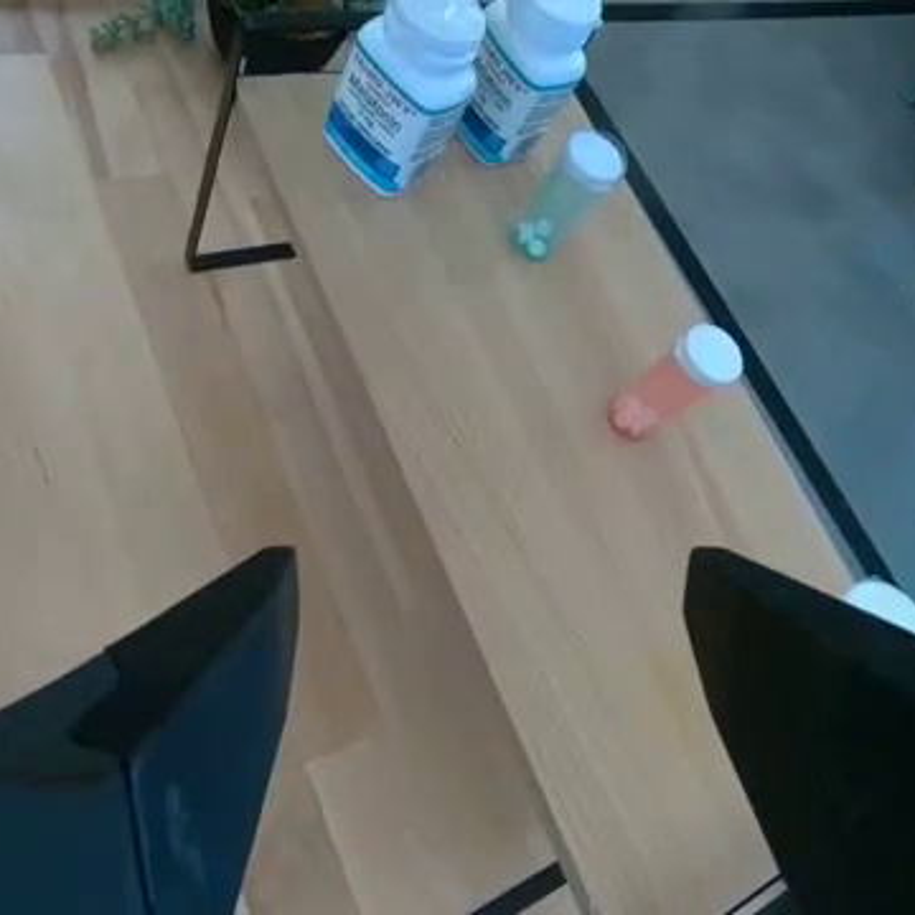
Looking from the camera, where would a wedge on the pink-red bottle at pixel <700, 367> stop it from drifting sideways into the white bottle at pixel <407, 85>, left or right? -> left
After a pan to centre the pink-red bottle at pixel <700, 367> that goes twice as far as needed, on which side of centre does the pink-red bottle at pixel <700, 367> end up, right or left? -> left
